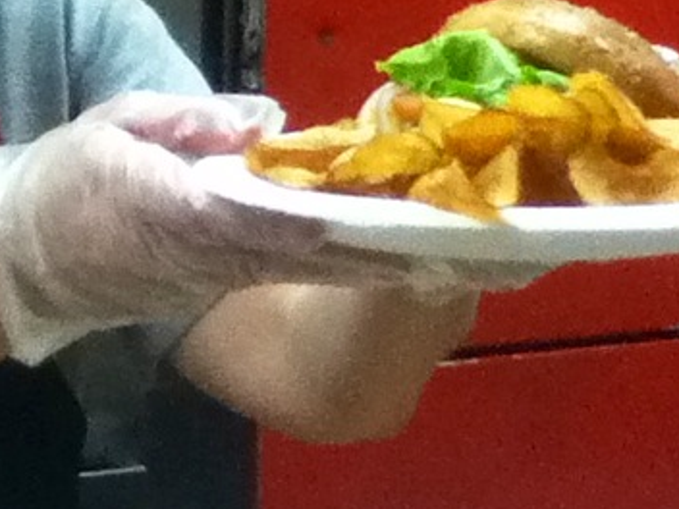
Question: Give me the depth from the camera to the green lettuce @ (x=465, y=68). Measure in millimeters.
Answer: The z-distance from the camera to the green lettuce @ (x=465, y=68) is 1016 millimeters.

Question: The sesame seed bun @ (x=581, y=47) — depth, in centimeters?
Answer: The distance from the camera to the sesame seed bun @ (x=581, y=47) is 108.2 centimeters.

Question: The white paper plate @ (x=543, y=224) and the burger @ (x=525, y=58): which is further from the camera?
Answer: Out of the white paper plate @ (x=543, y=224) and the burger @ (x=525, y=58), the one further from the camera is the burger.

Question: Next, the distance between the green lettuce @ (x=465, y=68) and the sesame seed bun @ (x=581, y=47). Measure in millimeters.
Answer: The distance from the green lettuce @ (x=465, y=68) to the sesame seed bun @ (x=581, y=47) is 82 millimeters.

